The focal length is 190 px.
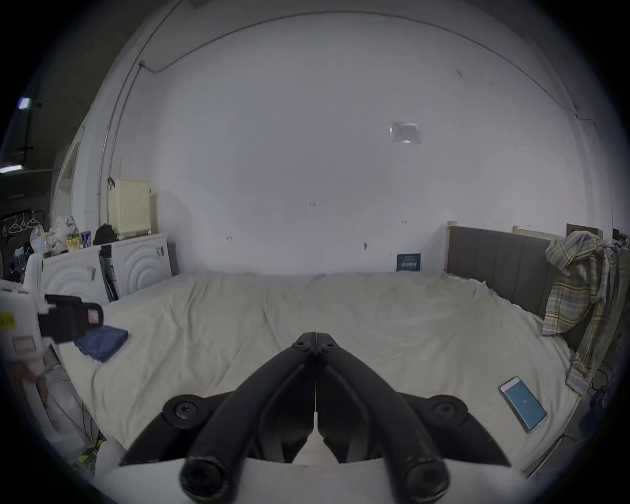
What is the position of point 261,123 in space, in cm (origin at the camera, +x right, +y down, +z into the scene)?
(-39.3, -94.7, 113.1)

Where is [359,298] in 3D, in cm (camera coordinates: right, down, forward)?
(19.4, 20.4, 78.9)

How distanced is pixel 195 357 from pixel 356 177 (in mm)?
1232

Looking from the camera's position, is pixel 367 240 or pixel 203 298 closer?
pixel 203 298

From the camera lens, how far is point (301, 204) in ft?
3.951

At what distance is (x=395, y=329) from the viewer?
1.734 ft

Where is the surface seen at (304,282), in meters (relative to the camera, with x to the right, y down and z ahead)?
(-0.056, 0.171, 1.036)

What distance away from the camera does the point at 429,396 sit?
266mm

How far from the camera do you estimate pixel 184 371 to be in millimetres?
340

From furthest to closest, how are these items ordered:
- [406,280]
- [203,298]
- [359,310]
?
[406,280] > [203,298] > [359,310]

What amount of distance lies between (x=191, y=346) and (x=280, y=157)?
3.919 feet

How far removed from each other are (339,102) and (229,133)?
33.71 inches

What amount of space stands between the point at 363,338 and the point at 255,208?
1084 mm

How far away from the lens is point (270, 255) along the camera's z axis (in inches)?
50.52

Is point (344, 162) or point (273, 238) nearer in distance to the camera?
point (344, 162)

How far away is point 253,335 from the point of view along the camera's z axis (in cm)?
53.8

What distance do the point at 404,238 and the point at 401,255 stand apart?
11.2cm

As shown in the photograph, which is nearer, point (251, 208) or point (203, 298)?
point (203, 298)

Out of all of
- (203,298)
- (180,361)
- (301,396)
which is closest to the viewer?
(301,396)

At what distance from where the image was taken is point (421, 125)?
3.262ft

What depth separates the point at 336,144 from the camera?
1.107 metres

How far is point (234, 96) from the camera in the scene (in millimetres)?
1098

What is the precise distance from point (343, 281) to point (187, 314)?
2.615 ft
